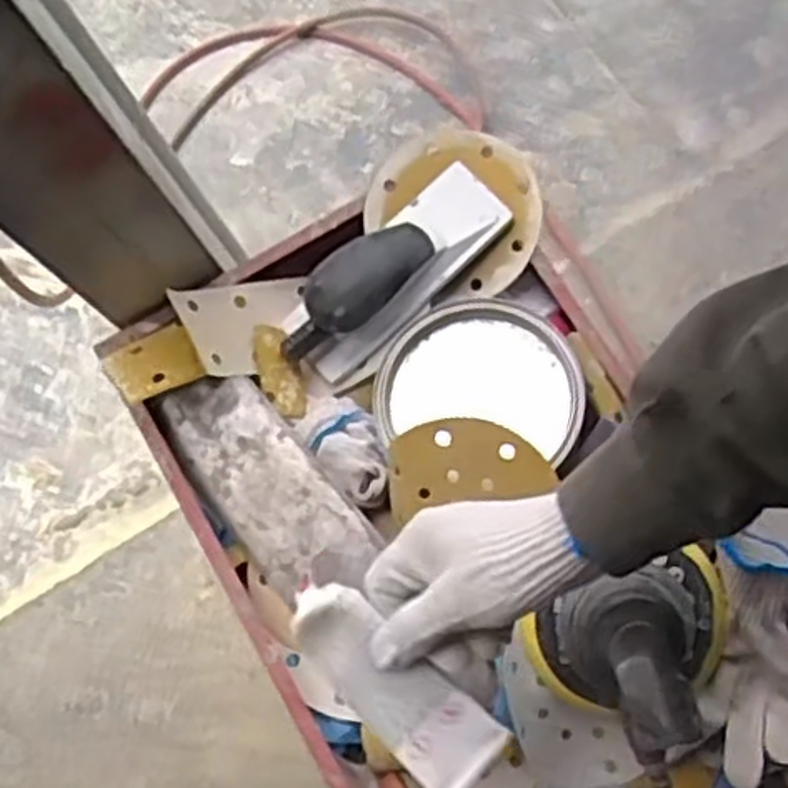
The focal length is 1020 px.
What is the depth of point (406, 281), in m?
0.79
